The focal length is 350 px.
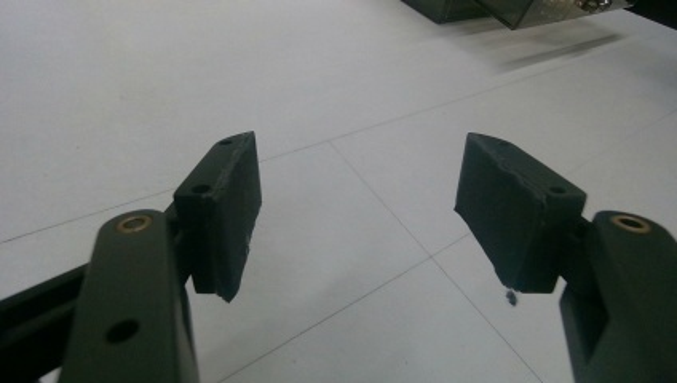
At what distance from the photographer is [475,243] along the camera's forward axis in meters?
0.177

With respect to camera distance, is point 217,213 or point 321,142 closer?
point 217,213

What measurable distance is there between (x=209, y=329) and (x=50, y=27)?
0.269 meters

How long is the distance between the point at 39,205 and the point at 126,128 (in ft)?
0.198

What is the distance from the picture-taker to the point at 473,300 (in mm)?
155

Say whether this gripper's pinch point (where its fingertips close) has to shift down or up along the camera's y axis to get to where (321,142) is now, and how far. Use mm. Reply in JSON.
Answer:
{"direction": "up", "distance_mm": 25}

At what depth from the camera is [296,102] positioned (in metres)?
0.236

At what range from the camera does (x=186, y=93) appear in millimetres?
225

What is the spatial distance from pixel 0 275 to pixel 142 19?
0.231 m

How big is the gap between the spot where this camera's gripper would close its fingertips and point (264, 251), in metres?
0.070

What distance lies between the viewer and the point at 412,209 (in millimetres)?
186

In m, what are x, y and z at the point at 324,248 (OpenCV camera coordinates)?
(-0.006, 0.026, 0.162)

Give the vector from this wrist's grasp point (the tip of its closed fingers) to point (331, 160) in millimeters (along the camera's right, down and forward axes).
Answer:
(-9, -14, 94)

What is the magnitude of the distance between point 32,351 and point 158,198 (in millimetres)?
114

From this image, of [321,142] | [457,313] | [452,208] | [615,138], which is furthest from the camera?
[615,138]

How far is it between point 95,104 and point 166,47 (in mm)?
81

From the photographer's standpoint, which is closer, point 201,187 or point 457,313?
point 201,187

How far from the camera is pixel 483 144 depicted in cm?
10.2

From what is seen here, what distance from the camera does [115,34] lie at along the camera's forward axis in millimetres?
261

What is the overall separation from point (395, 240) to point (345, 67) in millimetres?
163

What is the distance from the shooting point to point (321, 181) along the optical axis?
7.49 inches

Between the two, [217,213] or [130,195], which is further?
[130,195]

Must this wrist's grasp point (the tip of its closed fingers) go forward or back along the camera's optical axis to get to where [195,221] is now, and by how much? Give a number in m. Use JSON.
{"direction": "back", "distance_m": 0.030}

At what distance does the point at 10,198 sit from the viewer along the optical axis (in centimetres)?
15.5

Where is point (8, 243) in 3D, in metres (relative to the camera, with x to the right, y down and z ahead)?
(-0.136, 0.021, 0.142)

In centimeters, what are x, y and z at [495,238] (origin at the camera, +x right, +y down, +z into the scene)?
(4.3, 1.3, 9.4)

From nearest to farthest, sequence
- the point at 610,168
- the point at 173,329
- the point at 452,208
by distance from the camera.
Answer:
1. the point at 173,329
2. the point at 452,208
3. the point at 610,168
